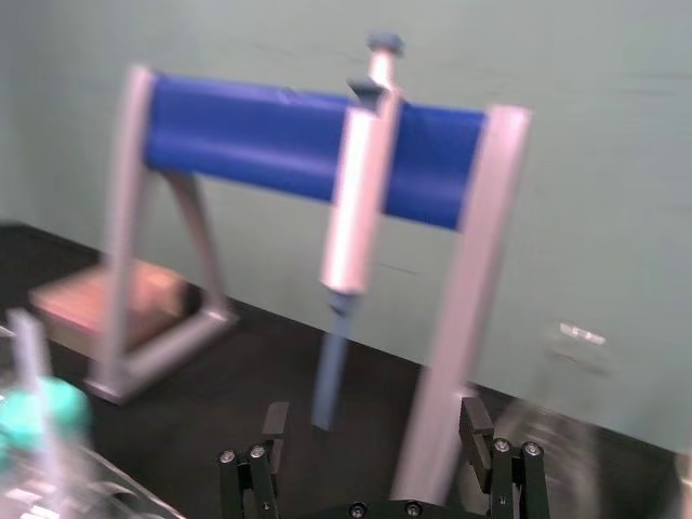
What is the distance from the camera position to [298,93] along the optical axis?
287mm

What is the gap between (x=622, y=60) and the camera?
0.496 metres

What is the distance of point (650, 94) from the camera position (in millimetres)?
495

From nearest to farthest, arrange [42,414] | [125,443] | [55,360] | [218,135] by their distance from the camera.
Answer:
1. [42,414]
2. [218,135]
3. [125,443]
4. [55,360]

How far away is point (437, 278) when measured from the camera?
0.722 metres

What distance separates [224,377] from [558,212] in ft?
1.580

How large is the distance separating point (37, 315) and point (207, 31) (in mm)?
547

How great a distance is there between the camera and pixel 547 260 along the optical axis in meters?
0.615

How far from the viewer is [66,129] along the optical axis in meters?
1.036

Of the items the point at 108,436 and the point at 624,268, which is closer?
the point at 108,436

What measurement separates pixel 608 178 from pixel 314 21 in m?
0.481

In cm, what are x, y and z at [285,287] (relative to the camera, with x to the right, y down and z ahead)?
(-13.4, 4.3, 89.1)

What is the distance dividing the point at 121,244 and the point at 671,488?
0.488m

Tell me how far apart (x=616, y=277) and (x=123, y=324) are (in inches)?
23.70

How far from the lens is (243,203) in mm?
860

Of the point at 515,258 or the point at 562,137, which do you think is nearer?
the point at 562,137

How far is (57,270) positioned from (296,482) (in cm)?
48.7

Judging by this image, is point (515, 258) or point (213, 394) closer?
point (213, 394)

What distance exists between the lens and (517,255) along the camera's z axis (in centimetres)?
63.4

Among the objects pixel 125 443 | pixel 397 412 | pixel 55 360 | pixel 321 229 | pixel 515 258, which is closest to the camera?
pixel 125 443

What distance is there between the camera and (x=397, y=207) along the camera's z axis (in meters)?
0.267

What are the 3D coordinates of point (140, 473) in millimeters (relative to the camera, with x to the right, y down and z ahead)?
(-160, 158, 322)

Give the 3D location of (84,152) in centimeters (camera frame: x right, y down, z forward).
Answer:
(-65.2, -27.9, 103.7)
